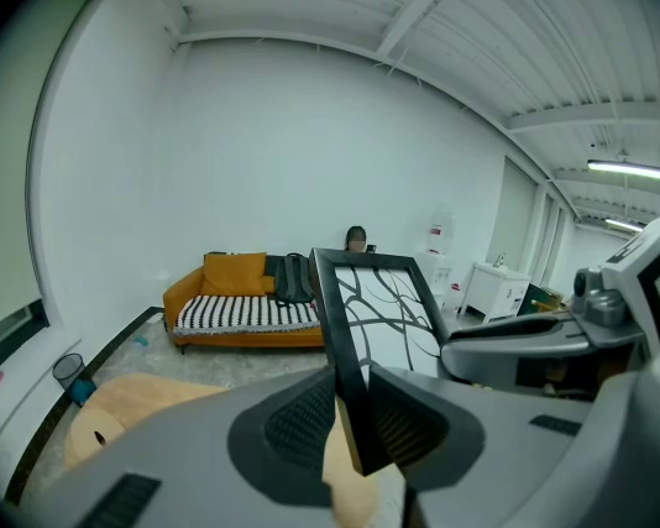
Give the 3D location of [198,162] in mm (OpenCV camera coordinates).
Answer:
(-1120, -860, 1326)

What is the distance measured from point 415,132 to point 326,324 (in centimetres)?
220.3

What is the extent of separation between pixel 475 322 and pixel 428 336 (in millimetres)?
2781

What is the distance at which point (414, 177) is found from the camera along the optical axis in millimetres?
1703

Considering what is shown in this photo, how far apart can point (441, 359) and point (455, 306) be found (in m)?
2.517

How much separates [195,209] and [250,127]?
2.695 ft

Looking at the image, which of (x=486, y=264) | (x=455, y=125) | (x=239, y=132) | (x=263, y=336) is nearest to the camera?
(x=263, y=336)

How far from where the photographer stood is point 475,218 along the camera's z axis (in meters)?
1.955

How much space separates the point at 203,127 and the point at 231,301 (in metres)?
1.468

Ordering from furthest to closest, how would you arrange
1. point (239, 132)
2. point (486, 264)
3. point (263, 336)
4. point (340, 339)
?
point (486, 264) > point (239, 132) > point (263, 336) > point (340, 339)

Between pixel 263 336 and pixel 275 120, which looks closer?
pixel 263 336

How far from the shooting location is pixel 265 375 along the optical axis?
1.127 m

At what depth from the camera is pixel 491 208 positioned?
197.0cm

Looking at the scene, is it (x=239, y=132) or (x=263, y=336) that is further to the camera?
(x=239, y=132)

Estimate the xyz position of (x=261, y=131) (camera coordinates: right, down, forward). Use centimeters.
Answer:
(-59.3, -111.4, 137.1)

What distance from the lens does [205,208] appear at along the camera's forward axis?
1441 millimetres

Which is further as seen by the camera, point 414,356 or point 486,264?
point 486,264

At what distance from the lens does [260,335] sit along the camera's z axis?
1.121 metres

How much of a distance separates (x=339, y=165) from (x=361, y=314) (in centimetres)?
170.9

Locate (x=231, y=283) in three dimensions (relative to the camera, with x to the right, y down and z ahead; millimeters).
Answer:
(-770, 147, 1380)

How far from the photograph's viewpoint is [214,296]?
131.1 centimetres

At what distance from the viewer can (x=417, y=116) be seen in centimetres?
154.0

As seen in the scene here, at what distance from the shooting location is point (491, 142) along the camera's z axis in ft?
5.664
